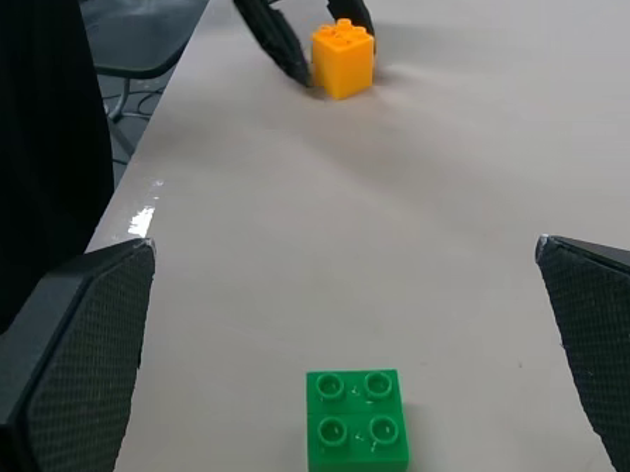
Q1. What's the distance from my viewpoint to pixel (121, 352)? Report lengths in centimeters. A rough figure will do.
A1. 8 centimeters or so.

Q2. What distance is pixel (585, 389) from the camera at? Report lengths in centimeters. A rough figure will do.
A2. 9 centimeters or so.

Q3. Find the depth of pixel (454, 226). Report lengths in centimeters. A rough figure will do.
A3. Maybe 28 centimeters.

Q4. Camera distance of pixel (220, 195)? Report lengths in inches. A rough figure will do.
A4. Somewhere near 12 inches.

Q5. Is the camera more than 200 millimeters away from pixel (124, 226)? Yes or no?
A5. yes

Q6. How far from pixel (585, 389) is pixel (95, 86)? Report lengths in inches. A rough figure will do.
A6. Best guess: 30 inches.

